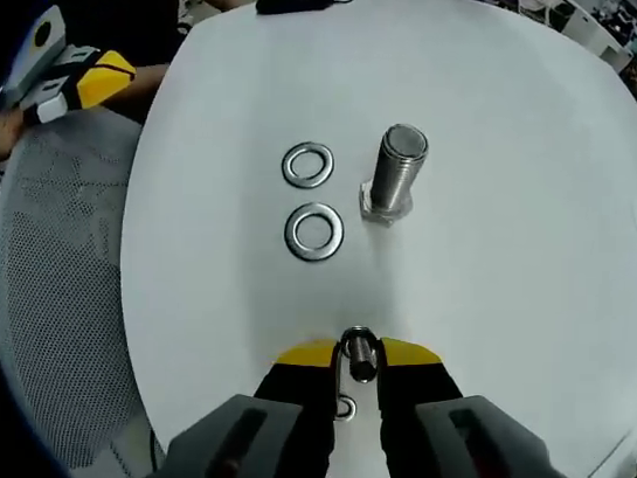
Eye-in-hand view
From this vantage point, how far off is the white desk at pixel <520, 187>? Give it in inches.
Depth: 5.6 in.

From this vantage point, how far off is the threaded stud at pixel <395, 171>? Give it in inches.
Depth: 3.8 in.

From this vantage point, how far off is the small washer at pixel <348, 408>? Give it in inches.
Depth: 4.9 in.

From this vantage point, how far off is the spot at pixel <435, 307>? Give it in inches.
Depth: 5.2 in.

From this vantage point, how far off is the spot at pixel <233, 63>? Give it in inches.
Depth: 8.2 in.

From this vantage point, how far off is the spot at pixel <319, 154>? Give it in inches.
Depth: 6.5 in.

